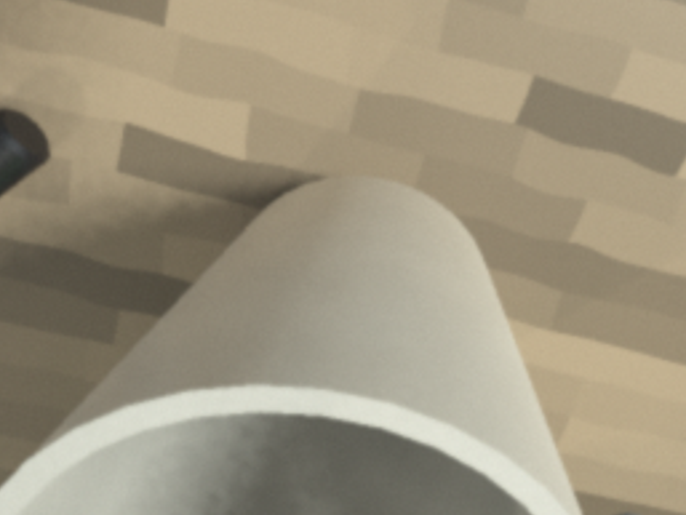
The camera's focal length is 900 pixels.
How much further from the lens than point (217, 294) is point (665, 438)? Around 2.7 inches, I think.
How far off is point (420, 153) from whoever took this picture? Approximately 6.5 inches.
Compute the depth of point (78, 292) in camera coordinates. Maybe 7.3 inches.
